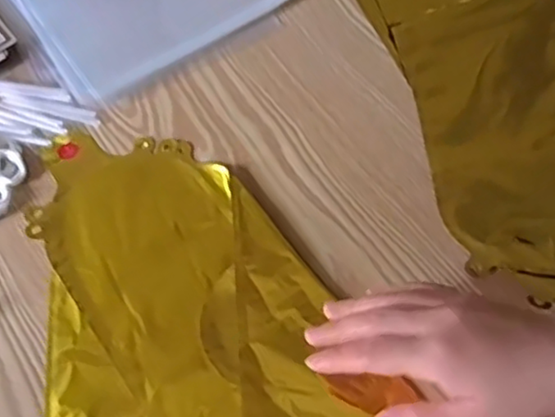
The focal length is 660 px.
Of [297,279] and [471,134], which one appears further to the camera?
[471,134]

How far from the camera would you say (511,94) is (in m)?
0.508

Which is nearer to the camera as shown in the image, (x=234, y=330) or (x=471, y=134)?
(x=234, y=330)

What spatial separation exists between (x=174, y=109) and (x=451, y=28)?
23.7 centimetres

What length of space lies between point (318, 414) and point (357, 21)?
32.6 cm

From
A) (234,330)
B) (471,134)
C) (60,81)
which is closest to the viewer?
(234,330)

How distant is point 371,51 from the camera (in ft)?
1.780

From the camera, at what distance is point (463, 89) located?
0.510 m

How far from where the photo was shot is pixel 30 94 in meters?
0.542

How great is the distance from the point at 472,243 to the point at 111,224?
10.17 inches

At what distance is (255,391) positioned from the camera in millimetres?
419

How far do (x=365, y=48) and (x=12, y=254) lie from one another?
12.41 inches

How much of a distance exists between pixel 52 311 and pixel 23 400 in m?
0.059

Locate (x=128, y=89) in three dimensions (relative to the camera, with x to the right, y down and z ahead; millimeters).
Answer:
(-120, -96, 541)

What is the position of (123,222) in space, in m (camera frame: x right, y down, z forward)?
(-0.110, 0.010, 0.486)

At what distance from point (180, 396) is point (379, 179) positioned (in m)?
0.206

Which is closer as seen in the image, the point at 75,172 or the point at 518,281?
the point at 518,281

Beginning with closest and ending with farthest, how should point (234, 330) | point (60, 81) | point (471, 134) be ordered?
1. point (234, 330)
2. point (471, 134)
3. point (60, 81)

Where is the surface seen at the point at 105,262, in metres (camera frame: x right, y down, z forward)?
(-0.120, 0.037, 0.473)

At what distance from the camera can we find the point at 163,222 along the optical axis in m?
0.483

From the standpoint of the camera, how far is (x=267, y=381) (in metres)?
0.421

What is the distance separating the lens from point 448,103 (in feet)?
1.659

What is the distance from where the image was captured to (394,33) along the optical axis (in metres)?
0.539
